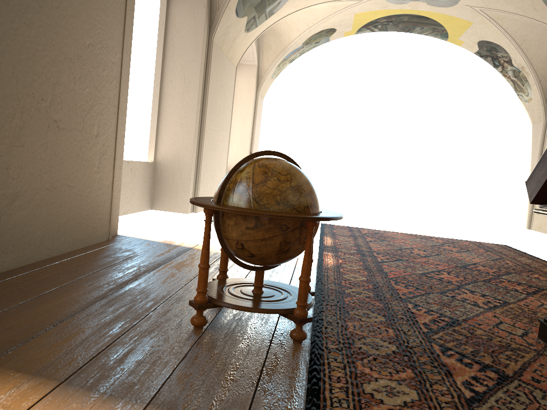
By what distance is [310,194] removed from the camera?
371 centimetres

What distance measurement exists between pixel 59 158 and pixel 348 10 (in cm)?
1405

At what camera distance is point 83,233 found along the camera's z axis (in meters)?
6.19

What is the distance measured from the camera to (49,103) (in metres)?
5.12

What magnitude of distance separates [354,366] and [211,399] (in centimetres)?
108

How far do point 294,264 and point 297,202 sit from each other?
311cm

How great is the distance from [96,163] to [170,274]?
82.5 inches

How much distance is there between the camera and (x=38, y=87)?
16.1 ft

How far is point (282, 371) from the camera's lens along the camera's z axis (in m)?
3.07

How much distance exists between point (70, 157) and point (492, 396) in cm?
500

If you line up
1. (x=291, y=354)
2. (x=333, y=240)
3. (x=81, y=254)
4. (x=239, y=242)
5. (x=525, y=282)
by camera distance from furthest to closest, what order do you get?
1. (x=333, y=240)
2. (x=525, y=282)
3. (x=81, y=254)
4. (x=239, y=242)
5. (x=291, y=354)

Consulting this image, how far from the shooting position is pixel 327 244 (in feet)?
28.2

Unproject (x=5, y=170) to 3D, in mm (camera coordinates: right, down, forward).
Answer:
(-2567, -420, 4529)

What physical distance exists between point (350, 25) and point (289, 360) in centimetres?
1773

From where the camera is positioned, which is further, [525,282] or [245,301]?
[525,282]

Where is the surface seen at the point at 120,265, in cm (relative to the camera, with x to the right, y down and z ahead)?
(-176, 59, 546)

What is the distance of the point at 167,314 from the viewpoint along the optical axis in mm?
3951

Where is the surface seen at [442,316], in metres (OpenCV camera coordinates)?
(1.66, 1.01, 4.67)

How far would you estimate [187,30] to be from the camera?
10895 millimetres

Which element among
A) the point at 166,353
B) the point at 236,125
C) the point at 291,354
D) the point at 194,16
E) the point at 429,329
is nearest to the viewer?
the point at 166,353

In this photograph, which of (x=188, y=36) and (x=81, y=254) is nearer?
(x=81, y=254)

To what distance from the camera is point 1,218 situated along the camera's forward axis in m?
4.56
